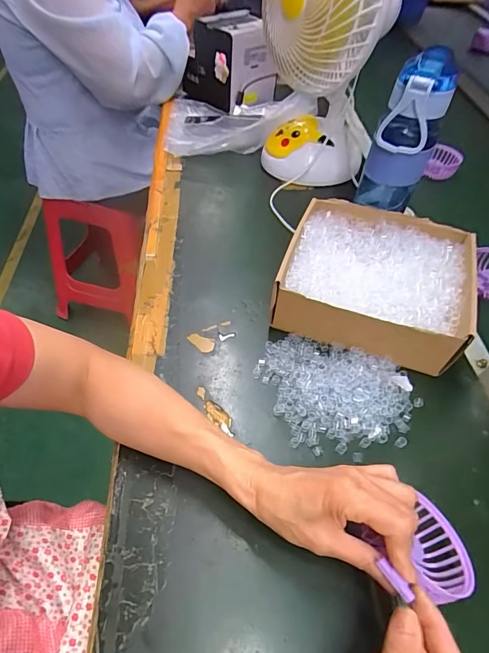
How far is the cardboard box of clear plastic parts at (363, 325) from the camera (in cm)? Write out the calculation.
Edges: (278, 270), (476, 331)
True size ≈ 26.2 cm
Size in the image = √((476 - 278)² + (331 - 270)²) = 207 px
Focal length ≈ 390 px
Depth = focal length × true size / size in the image = 390 × 26.2 / 207 = 49.4 cm
